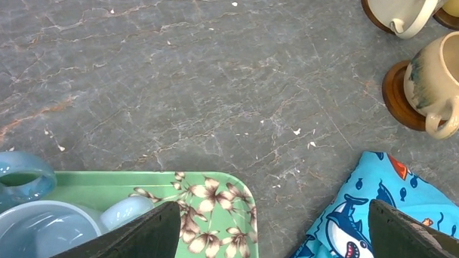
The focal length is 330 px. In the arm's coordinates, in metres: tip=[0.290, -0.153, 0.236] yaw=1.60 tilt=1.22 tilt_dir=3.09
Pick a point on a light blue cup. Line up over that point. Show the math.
Light blue cup: at (41, 227)
Spot straight below the gripper: (232, 250)
Gap right in the image ≈ -0.183 m
Gap up in the image ≈ 0.018 m
Image right, in the arm's axes = (cos(yaw), sin(yaw)) = (cos(1.60), sin(1.60)) = (-0.029, 1.000)
Image up, in the arm's axes = (-sin(yaw), cos(yaw)) = (-1.000, -0.029)
Move = gap right × image right + gap up × image up = -0.183 × (-0.029, 1.000) + 0.018 × (-1.000, -0.029) = (-0.013, -0.184) m
Goal = tip + move = (0.290, -0.153) + (-0.013, -0.184) = (0.277, -0.337) m
Length of the move = √((-0.013)² + (-0.184)²) = 0.184 m
Lined up before moving (within 0.02 m)? 0.184 ≥ 0.02, so no
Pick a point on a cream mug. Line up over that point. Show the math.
Cream mug: at (435, 75)
Spot straight below the gripper: (232, 250)
Gap right in the image ≈ 0.224 m
Gap up in the image ≈ 0.195 m
Image right, in the arm's axes = (cos(yaw), sin(yaw)) = (cos(1.60), sin(1.60)) = (-0.029, 1.000)
Image up, in the arm's axes = (-sin(yaw), cos(yaw)) = (-1.000, -0.029)
Move = gap right × image right + gap up × image up = 0.224 × (-0.029, 1.000) + 0.195 × (-1.000, -0.029) = (-0.201, 0.218) m
Goal = tip + move = (0.290, -0.153) + (-0.201, 0.218) = (0.089, 0.065) m
Length of the move = √((-0.201)² + 0.218²) = 0.297 m
Lined up before moving (within 0.02 m)? 0.297 ≥ 0.02, so no
